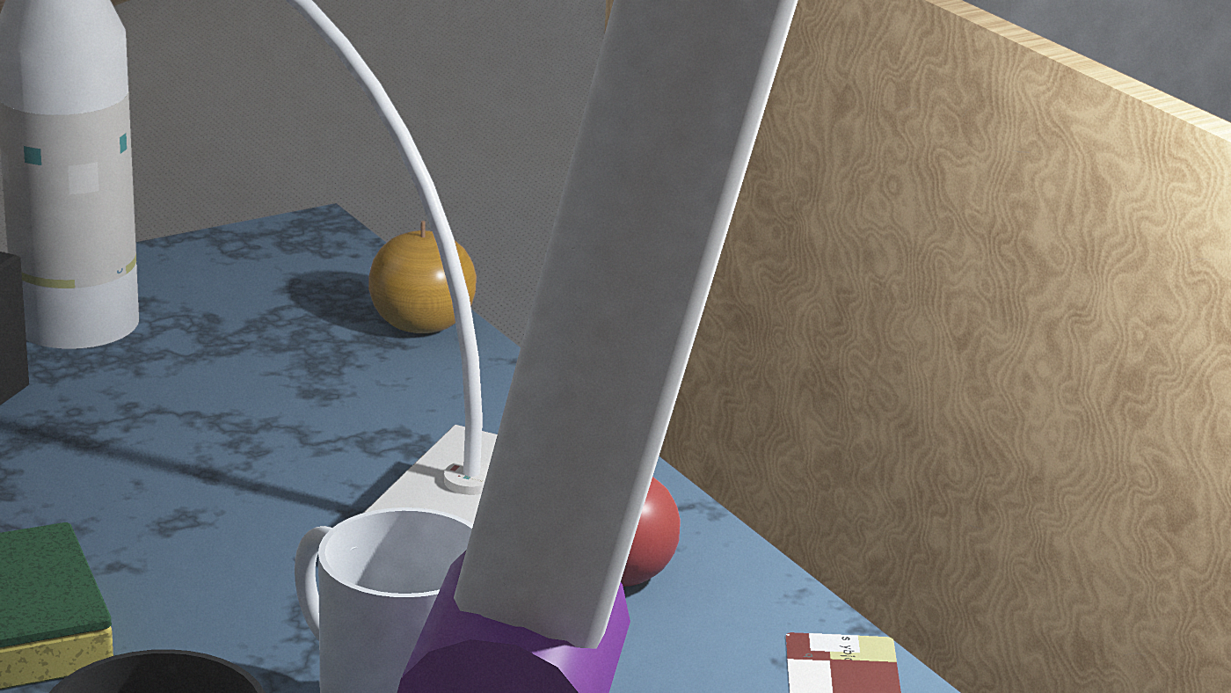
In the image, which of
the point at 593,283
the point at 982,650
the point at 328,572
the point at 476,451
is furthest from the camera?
the point at 982,650

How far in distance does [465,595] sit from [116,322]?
62.4cm

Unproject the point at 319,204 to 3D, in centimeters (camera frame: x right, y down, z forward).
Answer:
(-45.6, -21.9, 384.1)

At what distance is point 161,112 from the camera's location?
13.652 feet

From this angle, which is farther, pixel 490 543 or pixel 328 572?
pixel 328 572

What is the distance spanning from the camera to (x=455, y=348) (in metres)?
1.522

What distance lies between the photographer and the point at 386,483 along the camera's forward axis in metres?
1.370

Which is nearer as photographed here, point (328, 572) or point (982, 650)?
point (328, 572)

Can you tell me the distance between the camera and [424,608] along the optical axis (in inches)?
43.04

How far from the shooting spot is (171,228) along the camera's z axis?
3737 mm

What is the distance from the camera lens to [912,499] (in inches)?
62.65

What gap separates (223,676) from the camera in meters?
1.037

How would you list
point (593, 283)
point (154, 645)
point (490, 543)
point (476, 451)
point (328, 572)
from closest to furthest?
point (593, 283) → point (490, 543) → point (328, 572) → point (154, 645) → point (476, 451)

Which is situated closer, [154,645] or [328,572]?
[328,572]

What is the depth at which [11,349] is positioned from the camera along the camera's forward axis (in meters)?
1.428

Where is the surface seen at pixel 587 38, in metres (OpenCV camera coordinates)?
(-0.051, -0.566, 4.585)

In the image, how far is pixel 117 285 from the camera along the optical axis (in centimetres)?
149.9

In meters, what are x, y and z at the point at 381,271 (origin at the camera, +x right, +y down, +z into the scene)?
(-0.142, -0.046, 1.512)

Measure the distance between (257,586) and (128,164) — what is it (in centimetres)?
33.2

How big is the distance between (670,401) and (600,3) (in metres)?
3.922

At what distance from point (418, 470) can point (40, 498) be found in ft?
0.677

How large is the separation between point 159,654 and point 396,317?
1.637ft

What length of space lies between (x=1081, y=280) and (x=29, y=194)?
0.610 metres
